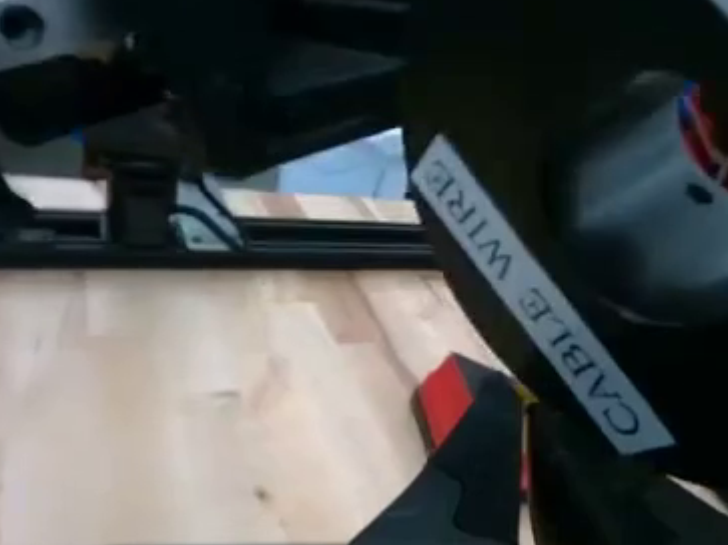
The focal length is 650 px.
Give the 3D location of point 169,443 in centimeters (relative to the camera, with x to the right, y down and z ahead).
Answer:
(-11.8, 10.6, 41.7)

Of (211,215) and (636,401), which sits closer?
(636,401)

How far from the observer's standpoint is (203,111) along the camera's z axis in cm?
11.7

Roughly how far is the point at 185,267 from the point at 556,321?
1.799ft

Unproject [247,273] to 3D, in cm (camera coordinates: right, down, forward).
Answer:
(-10.4, 0.2, 62.0)

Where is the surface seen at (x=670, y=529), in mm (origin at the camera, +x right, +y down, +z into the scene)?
(29, 24, 57)

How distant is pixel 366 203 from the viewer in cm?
82.0

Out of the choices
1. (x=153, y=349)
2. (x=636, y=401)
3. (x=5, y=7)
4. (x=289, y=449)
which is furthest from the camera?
(x=153, y=349)

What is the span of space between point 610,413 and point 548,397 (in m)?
0.010

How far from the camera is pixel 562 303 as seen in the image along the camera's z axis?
0.087m

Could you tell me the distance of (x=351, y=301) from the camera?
24.10 inches

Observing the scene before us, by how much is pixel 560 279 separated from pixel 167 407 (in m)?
0.401

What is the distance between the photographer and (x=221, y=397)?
46.3cm

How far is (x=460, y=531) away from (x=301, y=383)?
44.0 cm

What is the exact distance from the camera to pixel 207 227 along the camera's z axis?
0.626m

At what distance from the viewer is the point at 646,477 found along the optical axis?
0.221 feet

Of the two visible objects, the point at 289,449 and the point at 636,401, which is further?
the point at 289,449

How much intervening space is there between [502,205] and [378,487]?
0.354 metres

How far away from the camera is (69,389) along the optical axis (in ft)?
1.460

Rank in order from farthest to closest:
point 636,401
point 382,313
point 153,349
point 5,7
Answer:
point 382,313 > point 153,349 > point 5,7 > point 636,401

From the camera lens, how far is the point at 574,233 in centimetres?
8.5

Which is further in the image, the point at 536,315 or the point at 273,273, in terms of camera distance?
the point at 273,273

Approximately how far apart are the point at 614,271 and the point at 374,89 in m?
0.058
